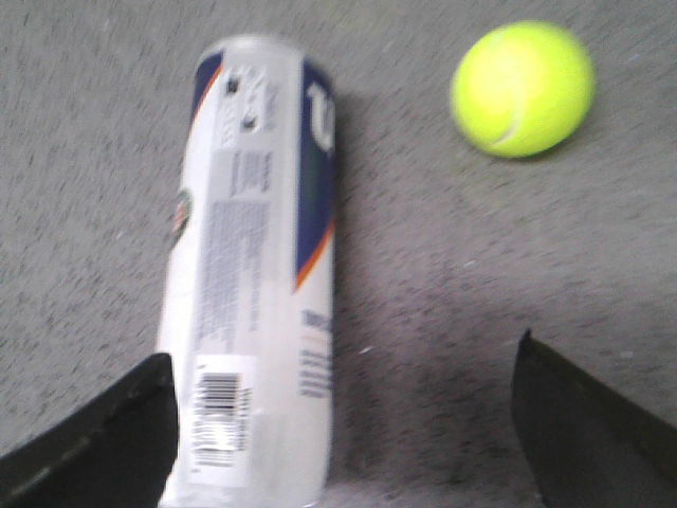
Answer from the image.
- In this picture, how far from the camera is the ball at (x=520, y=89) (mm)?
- Relative to the camera, the ball at (x=520, y=89) sits at a depth of 245 mm.
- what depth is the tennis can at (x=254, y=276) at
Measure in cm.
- In camera coordinates, the tennis can at (x=254, y=276) has a depth of 21.1 cm.
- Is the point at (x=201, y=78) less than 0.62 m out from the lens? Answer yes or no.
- yes
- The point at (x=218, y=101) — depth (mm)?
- Looking through the camera, the point at (x=218, y=101) is about 247 mm away.
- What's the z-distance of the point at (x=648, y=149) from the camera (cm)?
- In this image, the depth of the point at (x=648, y=149) is roughly 28.9 cm.
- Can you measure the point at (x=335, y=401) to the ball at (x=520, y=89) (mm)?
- Between the point at (x=335, y=401) and the ball at (x=520, y=89), the distance is 173 mm.
